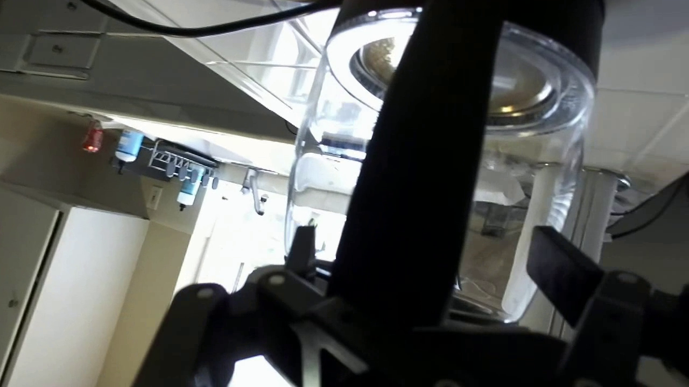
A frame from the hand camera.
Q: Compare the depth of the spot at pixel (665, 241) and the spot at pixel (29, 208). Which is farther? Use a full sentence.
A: In this photo, of the spot at pixel (665, 241) and the spot at pixel (29, 208), the more distant one is the spot at pixel (29, 208).
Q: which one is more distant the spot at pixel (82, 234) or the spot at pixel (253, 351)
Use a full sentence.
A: Comparing the spot at pixel (253, 351) and the spot at pixel (82, 234), the more distant object is the spot at pixel (82, 234).
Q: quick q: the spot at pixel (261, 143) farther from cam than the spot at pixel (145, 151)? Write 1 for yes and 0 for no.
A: 0
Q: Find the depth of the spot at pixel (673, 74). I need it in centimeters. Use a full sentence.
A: From where the picture was taken, the spot at pixel (673, 74) is about 27.7 centimetres away.
